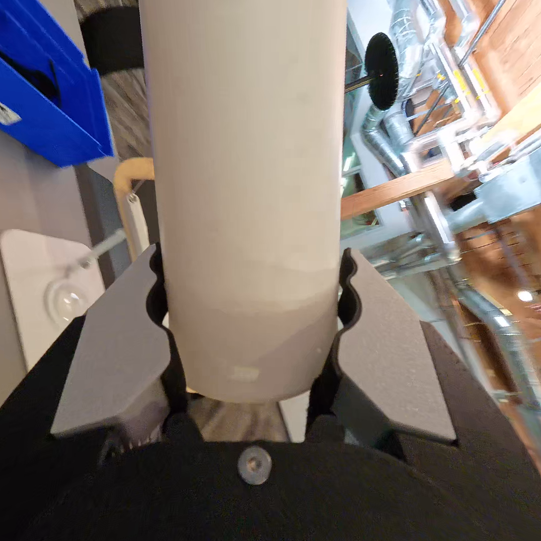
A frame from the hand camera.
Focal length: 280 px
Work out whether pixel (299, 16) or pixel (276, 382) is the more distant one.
pixel (276, 382)

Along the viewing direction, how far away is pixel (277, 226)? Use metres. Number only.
0.086

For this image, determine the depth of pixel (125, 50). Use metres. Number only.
1.013

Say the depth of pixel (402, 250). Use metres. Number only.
3.899

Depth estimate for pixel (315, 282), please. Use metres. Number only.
0.097

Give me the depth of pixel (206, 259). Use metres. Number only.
0.088

